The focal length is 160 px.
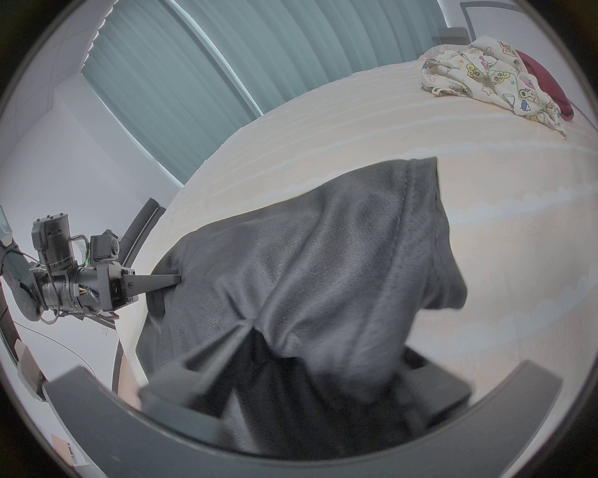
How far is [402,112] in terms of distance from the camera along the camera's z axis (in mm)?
179

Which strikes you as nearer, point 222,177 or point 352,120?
point 352,120

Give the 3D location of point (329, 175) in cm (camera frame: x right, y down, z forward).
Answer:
(3.4, -7.0, 16.7)

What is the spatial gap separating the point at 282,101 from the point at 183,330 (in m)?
1.609

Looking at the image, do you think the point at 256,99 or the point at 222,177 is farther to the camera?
the point at 256,99

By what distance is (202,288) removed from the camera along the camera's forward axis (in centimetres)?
17.4

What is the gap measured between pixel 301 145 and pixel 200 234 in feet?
0.755

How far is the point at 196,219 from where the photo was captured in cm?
30.7

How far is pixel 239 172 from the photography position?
335mm

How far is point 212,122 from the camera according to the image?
50.26 inches

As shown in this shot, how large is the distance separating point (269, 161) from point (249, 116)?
1.439m

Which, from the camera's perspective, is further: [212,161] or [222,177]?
[212,161]

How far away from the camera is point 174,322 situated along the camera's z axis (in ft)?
0.529

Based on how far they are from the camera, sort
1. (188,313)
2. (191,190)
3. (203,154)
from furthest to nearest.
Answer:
(203,154) > (191,190) > (188,313)

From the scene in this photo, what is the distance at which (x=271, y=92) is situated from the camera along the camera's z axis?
1.054 m

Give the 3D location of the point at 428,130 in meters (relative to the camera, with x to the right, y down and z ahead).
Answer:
(0.153, -0.128, 0.133)

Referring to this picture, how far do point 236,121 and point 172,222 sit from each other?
139.0 centimetres

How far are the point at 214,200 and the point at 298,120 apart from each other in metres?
0.310

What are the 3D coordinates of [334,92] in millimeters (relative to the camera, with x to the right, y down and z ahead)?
(133, -545, 461)

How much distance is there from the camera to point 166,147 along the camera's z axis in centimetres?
147.2

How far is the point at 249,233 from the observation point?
180mm

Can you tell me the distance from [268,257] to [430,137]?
216mm

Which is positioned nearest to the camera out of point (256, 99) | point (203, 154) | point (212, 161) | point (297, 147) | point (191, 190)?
point (297, 147)
